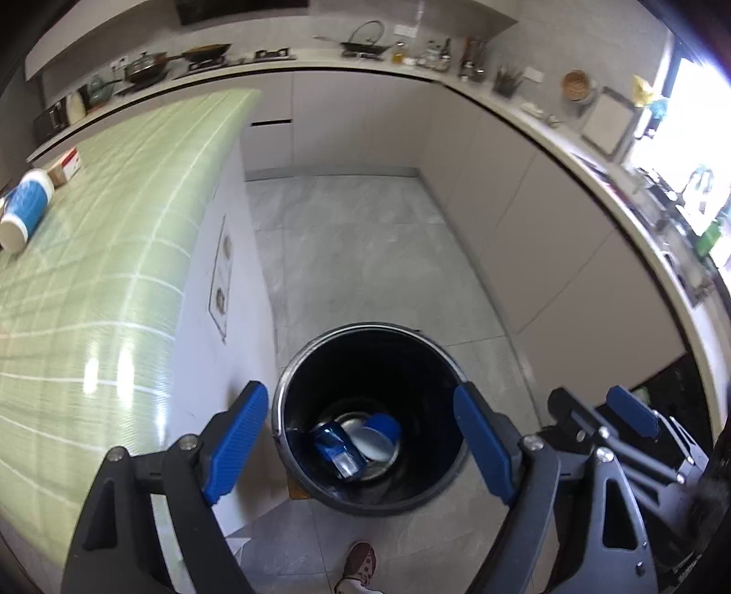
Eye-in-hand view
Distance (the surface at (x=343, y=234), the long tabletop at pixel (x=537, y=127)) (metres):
1.105
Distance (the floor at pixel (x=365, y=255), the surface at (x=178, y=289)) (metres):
1.250
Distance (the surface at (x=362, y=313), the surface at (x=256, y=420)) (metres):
1.083
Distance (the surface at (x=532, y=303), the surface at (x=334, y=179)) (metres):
1.418
